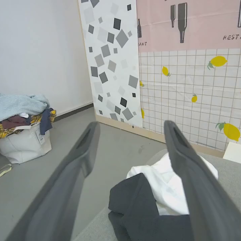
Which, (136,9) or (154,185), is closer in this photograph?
(154,185)

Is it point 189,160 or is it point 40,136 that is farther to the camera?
point 40,136

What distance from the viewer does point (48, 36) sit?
1.53m

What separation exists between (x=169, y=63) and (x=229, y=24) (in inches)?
13.46

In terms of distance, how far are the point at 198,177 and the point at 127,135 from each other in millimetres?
1339

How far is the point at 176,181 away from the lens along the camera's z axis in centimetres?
32.7

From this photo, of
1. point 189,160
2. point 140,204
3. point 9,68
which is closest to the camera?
point 189,160

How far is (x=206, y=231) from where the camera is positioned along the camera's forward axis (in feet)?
0.18

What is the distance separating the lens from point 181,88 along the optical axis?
0.97m

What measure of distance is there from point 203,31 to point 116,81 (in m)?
0.69

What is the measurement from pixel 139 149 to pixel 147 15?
2.853ft

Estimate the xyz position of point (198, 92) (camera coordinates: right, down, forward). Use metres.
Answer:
(0.436, -0.159, 0.908)

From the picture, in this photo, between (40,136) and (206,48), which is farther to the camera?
(40,136)

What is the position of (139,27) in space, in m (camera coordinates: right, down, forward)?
(0.115, -0.575, 0.992)

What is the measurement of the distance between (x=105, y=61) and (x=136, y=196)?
114.9cm

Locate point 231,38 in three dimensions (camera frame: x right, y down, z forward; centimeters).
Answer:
(50.8, -37.6, 71.7)

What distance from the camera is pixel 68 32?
1.65 meters

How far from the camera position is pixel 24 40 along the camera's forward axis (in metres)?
1.40

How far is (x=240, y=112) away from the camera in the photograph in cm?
80.6

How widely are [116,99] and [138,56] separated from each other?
412mm

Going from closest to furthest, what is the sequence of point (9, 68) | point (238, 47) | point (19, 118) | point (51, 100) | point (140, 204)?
point (140, 204)
point (238, 47)
point (19, 118)
point (9, 68)
point (51, 100)

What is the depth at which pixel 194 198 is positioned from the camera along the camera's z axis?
6.7 centimetres

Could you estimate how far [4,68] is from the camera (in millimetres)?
1349
